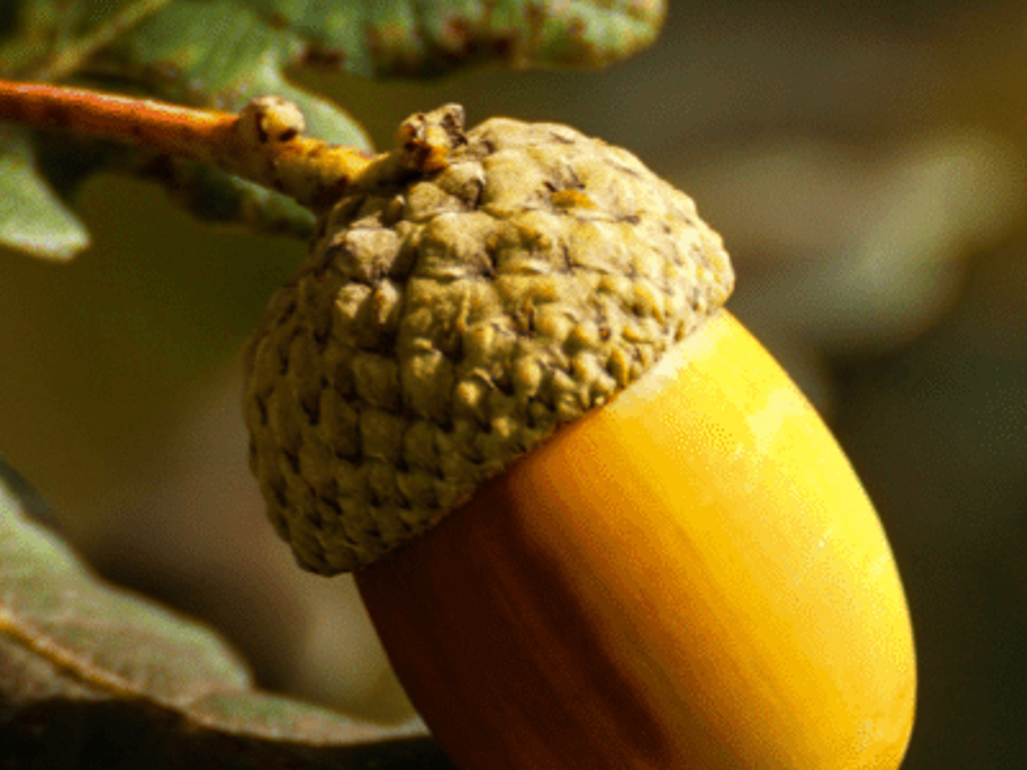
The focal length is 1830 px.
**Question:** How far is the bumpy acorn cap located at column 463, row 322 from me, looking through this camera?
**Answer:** 5.7 cm

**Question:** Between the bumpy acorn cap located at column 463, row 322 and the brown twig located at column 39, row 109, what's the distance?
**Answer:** 1.7 cm

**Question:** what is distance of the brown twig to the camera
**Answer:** 6.2 cm

